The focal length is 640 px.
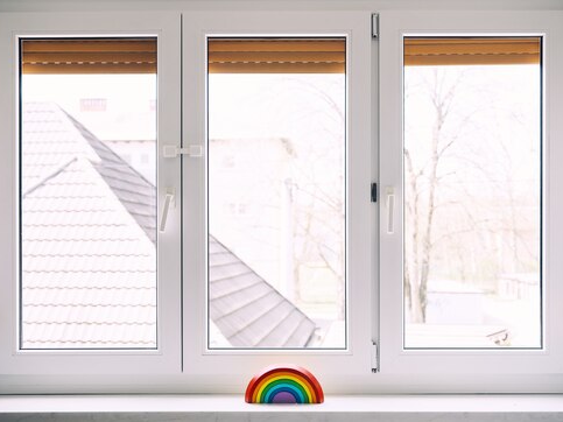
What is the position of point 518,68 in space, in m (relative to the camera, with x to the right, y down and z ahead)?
(0.73, -0.44, 1.97)

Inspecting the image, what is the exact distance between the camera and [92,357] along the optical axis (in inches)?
76.6

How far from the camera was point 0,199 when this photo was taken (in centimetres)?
194

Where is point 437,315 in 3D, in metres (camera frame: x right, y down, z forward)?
(0.48, 0.32, 1.98)

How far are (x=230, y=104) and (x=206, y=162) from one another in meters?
0.19

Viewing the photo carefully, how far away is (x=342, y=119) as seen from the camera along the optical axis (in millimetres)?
1967

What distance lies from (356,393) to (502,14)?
1226 mm

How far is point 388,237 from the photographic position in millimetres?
1940

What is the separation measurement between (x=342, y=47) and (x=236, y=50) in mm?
325

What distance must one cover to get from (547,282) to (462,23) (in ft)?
2.70

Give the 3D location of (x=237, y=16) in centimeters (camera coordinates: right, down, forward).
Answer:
(-13, -59, 194)

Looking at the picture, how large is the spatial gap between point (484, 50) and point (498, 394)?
3.43ft

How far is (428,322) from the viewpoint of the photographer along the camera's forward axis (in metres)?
1.98

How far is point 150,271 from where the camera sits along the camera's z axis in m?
1.97

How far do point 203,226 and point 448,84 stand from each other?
866 millimetres

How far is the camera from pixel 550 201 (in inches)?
76.1

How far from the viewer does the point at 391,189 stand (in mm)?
1936

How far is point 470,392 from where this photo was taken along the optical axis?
195cm
